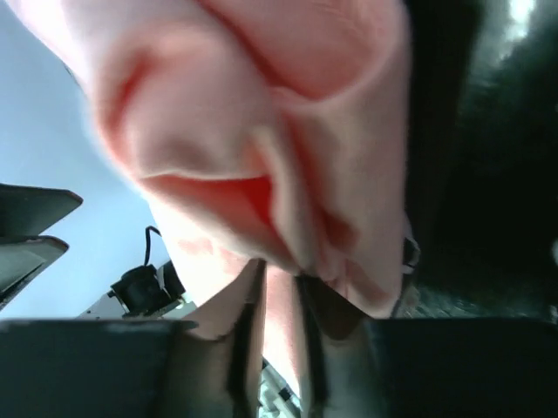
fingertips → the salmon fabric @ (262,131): 2.8 inches
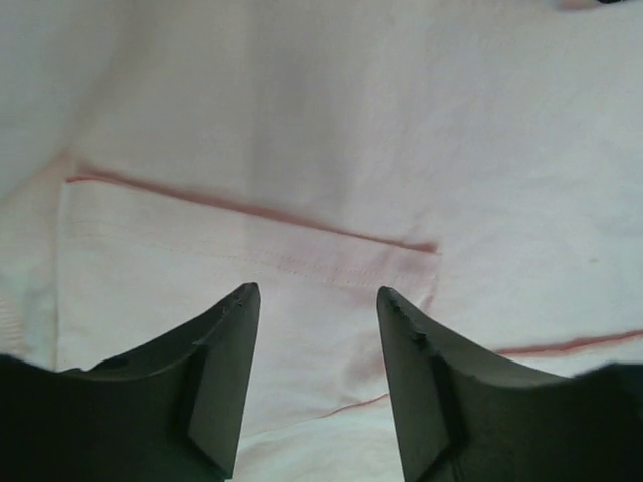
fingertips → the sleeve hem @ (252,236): 2.2 inches
